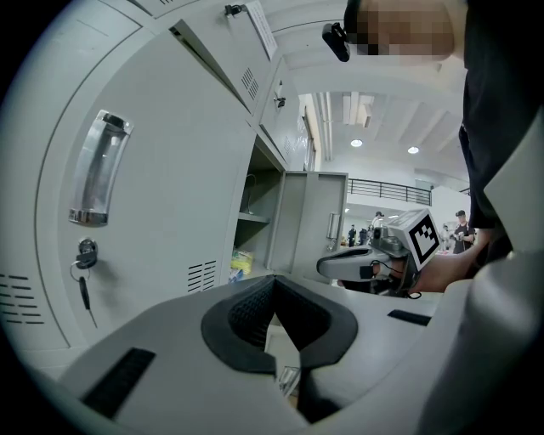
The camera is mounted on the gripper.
> Depth estimate for the surface at column 257, row 116, please. (Unit: cm)
29.2 cm.
> At what distance from the camera does the surface at column 376, row 161 appear? (Unit: cm)
461.6 cm.
> Compare the depth of the surface at column 286, row 283 and the surface at column 203, row 124. Which is farther?
The surface at column 203, row 124.
> How much distance separates the camera from the surface at column 336, row 296? (Unit: cm)
7.1 cm.
> what's the real distance the surface at column 257, row 116 to the surface at column 376, row 161
(Unit: cm)
674.9 cm.
> Report the depth value at the surface at column 224, row 257. (Unit: cm)
27.1 cm.
> What's the distance to the surface at column 303, row 172 from the camera position? (Unit: cm)
49.4 cm.
> Give the 3D distance separating the surface at column 203, row 124 and the surface at column 286, row 283. (Unit: cm)
24.3 cm.
